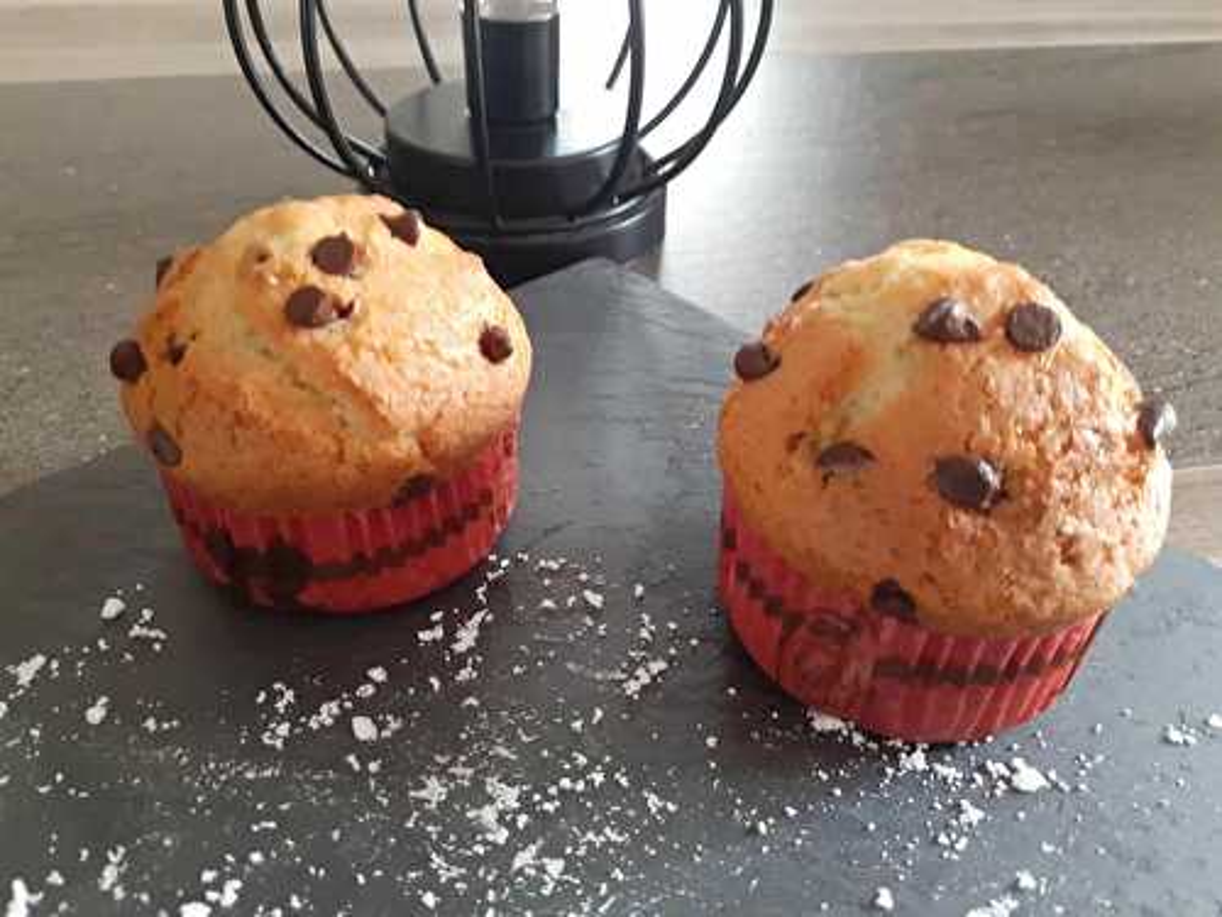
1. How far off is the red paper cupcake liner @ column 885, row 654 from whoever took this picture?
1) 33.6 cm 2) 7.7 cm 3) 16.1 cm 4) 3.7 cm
1)
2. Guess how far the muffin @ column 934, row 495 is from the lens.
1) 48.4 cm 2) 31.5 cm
2)
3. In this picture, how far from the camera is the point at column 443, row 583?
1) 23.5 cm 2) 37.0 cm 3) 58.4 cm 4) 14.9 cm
2)
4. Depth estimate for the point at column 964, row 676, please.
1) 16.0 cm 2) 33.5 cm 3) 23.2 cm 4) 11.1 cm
2)
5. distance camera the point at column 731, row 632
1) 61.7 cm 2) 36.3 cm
2)
